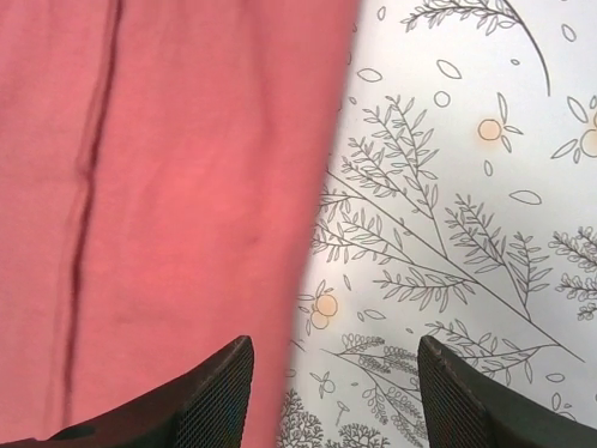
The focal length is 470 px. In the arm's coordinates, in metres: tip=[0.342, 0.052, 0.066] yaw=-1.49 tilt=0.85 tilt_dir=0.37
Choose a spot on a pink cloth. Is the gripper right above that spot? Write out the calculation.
Pink cloth: at (142, 134)
Spot straight below the gripper: (376, 322)
Error right in the image ≈ -0.115 m
Error up in the image ≈ 0.087 m
Image right, in the arm's axes = (cos(yaw), sin(yaw)) = (cos(-1.49), sin(-1.49)) = (0.081, -0.997)
Image up, in the arm's axes = (-sin(yaw), cos(yaw)) = (0.997, 0.081)
Move = error right × image right + error up × image up = -0.115 × (0.081, -0.997) + 0.087 × (0.997, 0.081) = (0.077, 0.122) m
Target = tip + move = (0.342, 0.052) + (0.077, 0.122) = (0.419, 0.174) m
Distance to move = √(0.077² + 0.122²) = 0.144 m
Lined up (within 0.02 m)? 0.144 ≥ 0.02, so no
